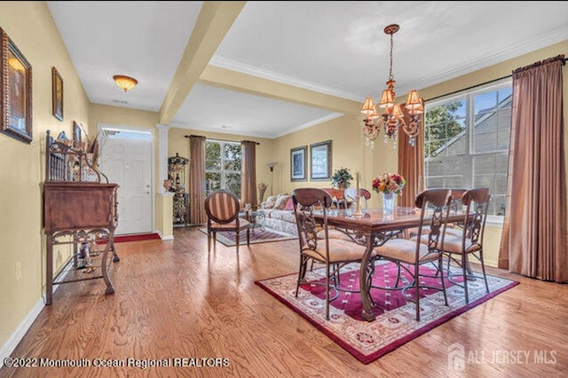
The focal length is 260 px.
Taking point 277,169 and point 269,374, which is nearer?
point 269,374

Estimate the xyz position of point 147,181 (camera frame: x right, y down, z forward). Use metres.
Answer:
(-2.77, -0.15, 5.34)

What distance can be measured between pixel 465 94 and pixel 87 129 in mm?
5909

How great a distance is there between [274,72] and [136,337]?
3.27 m

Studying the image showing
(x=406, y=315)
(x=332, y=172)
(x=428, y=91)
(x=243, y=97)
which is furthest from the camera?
(x=332, y=172)

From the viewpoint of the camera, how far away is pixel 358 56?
3123 mm

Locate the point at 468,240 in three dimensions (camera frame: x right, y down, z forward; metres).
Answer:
(1.72, 0.49, 2.46)

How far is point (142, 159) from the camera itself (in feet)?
17.4

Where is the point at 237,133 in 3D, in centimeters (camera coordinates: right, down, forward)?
(-135, -161, 761)

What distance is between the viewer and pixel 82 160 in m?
2.85

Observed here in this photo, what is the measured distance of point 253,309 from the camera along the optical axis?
6.99 ft

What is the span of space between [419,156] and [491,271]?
1.71 m

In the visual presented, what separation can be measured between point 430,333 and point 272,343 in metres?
1.07

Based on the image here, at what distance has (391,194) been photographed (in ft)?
8.70

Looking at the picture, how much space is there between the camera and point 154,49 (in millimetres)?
2756

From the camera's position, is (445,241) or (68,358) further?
(445,241)

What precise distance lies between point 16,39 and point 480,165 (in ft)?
15.3

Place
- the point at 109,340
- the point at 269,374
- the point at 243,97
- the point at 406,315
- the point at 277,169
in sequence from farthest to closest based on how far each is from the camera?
the point at 277,169
the point at 243,97
the point at 406,315
the point at 109,340
the point at 269,374

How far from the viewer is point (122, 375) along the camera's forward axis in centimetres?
138

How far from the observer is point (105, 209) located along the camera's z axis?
2.41 meters

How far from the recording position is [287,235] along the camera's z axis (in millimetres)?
5328

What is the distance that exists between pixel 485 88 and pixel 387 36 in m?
1.73
